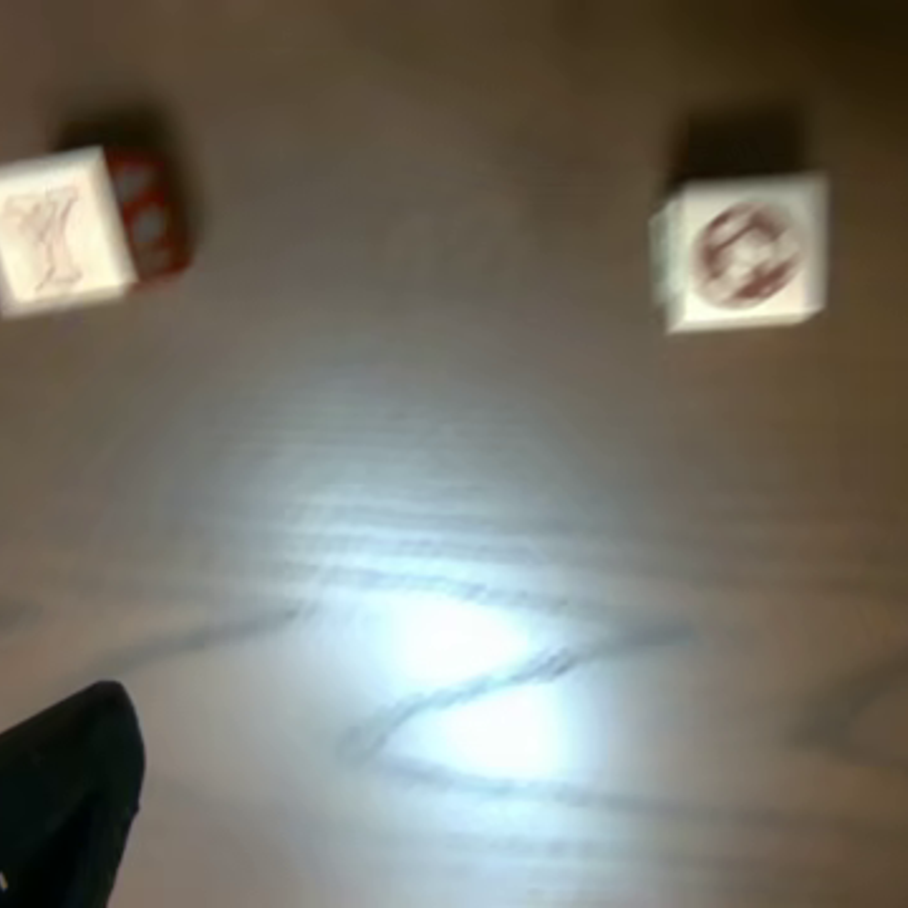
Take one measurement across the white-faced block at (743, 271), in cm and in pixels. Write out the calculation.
Real size ≈ 3.1 cm
Edge pixels: (737, 179), (747, 325)
Size in the image = √((747 - 737)² + (325 - 179)²) = 146 px
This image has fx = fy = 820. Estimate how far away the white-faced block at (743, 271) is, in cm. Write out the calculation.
Depth = focal length × real size / size in the image = 820 × 3.1 / 146 = 17.4 cm
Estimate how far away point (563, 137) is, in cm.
19.7
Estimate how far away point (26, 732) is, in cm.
7.9
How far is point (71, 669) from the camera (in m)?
0.24
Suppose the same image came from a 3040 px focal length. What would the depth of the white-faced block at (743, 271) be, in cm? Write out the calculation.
Depth = focal length × real size / size in the image = 3040 × 3.1 / 146 = 64.5 cm
